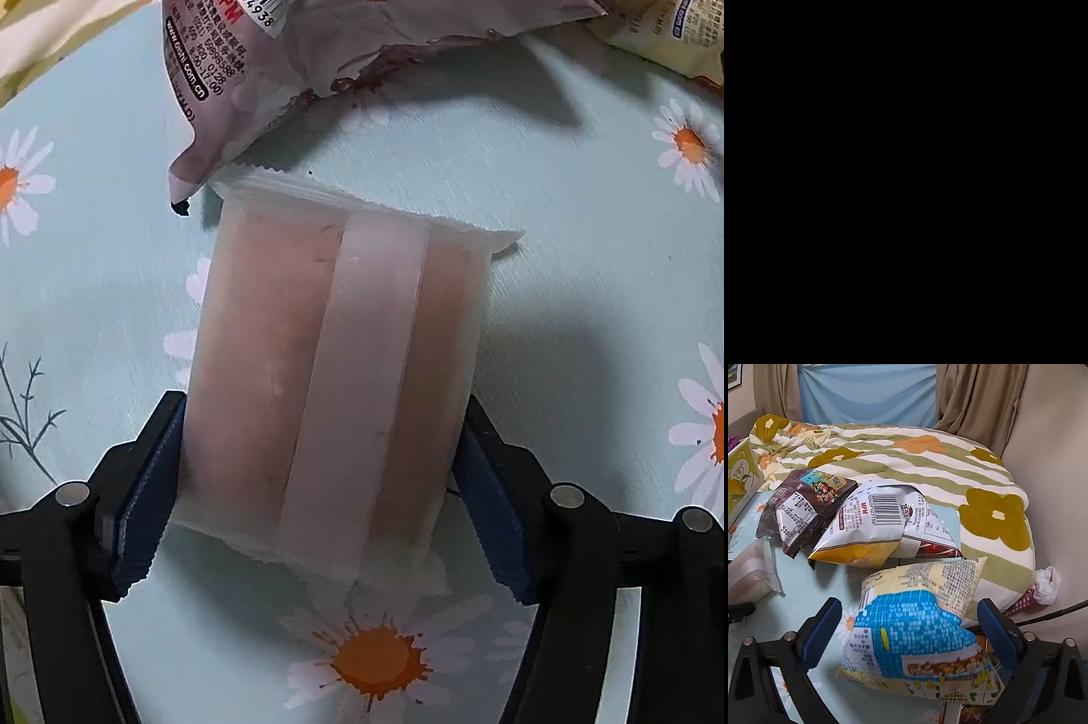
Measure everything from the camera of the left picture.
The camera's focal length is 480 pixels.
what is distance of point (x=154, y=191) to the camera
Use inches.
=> 5.2 in
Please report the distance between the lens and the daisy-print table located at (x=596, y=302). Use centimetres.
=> 12.2 cm
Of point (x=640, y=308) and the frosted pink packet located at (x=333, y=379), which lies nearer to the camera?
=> the frosted pink packet located at (x=333, y=379)
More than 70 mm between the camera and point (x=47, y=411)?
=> yes
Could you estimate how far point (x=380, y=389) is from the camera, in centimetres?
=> 9.7 cm
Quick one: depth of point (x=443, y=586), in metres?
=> 0.119 m
